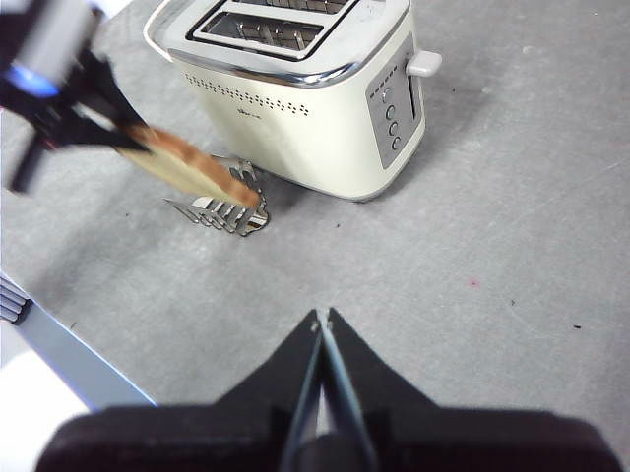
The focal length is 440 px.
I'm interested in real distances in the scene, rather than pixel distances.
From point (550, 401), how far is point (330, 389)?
31.1cm

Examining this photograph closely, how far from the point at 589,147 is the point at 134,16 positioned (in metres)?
0.889

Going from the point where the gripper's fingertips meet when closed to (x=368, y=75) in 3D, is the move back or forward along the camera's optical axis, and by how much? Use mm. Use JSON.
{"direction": "forward", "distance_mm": 250}

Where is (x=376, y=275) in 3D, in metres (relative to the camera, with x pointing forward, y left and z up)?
(0.449, -0.054, -0.042)

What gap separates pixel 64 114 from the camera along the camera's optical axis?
0.341m

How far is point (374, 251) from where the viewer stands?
0.465m

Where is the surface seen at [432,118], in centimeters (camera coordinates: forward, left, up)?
(54.6, -13.5, 14.3)

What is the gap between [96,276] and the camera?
55.1 centimetres

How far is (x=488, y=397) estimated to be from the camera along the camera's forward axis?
1.184 ft

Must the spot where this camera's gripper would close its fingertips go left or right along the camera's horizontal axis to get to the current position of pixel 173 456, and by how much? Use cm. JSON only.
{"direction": "left", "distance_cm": 1.9}

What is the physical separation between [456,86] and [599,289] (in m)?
0.306

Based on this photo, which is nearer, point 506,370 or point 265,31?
point 506,370

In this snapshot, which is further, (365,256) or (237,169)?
(237,169)

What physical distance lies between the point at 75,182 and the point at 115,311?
26.3cm

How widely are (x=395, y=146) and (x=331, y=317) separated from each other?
0.357 metres

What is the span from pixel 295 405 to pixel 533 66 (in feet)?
1.928

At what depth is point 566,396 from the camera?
13.63 inches

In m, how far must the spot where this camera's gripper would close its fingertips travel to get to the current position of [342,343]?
0.020

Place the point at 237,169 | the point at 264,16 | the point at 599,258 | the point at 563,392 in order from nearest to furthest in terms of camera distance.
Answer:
the point at 563,392
the point at 599,258
the point at 264,16
the point at 237,169

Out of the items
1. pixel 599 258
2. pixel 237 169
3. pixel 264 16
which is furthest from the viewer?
pixel 237 169

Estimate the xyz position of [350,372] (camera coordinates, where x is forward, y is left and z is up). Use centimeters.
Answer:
(9.1, -0.6, -2.8)

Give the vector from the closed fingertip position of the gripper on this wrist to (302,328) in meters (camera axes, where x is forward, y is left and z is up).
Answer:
(-0.010, 0.006, 0.005)

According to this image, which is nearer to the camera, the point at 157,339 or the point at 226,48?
the point at 226,48

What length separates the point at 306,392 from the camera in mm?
89

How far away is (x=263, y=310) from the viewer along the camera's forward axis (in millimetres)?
462

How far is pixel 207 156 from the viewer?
402mm

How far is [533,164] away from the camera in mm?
470
